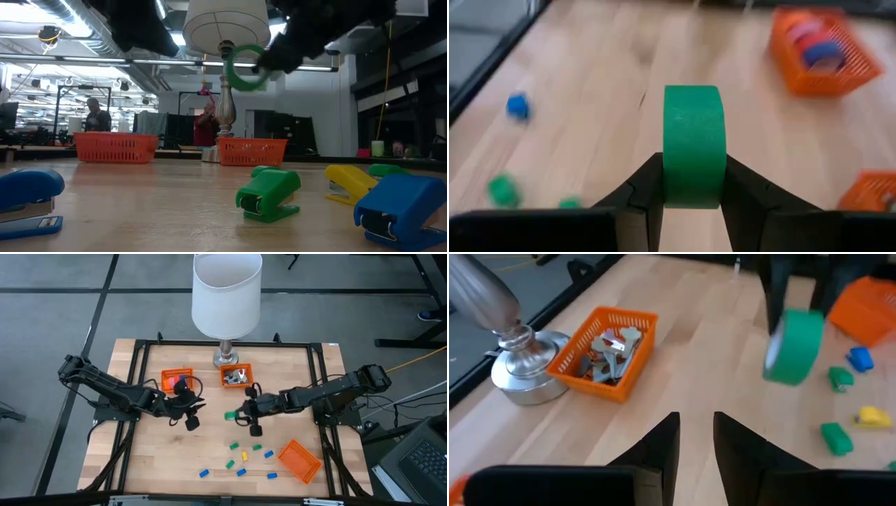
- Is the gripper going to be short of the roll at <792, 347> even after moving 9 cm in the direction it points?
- No.
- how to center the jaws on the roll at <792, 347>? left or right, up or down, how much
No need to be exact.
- Right: 8 cm and up: 2 cm.
